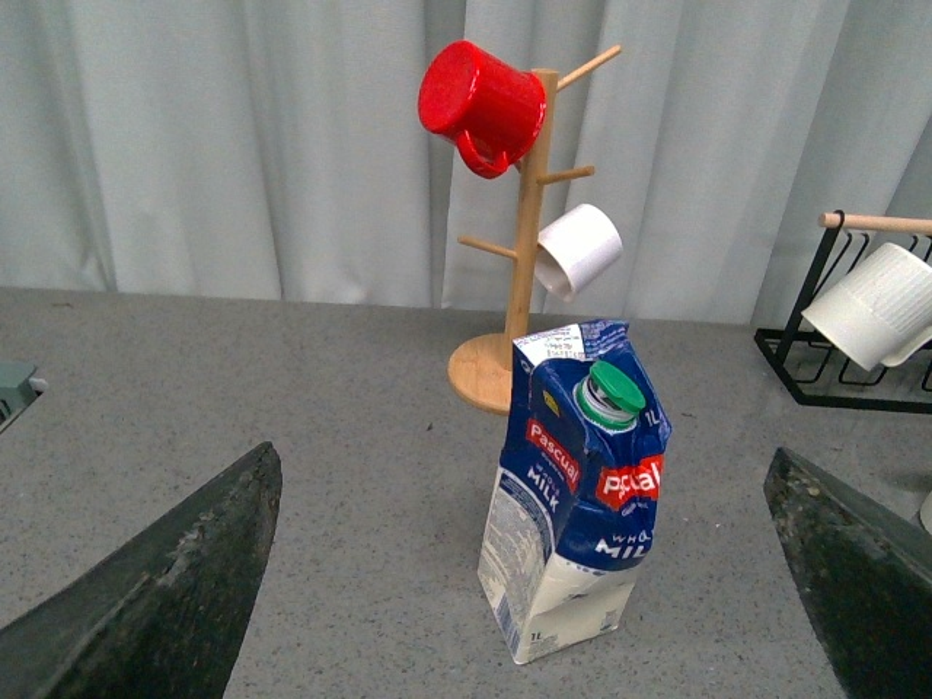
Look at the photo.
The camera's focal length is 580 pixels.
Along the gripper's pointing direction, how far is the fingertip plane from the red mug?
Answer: 350 mm.
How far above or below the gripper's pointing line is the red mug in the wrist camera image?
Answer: 19 mm up.
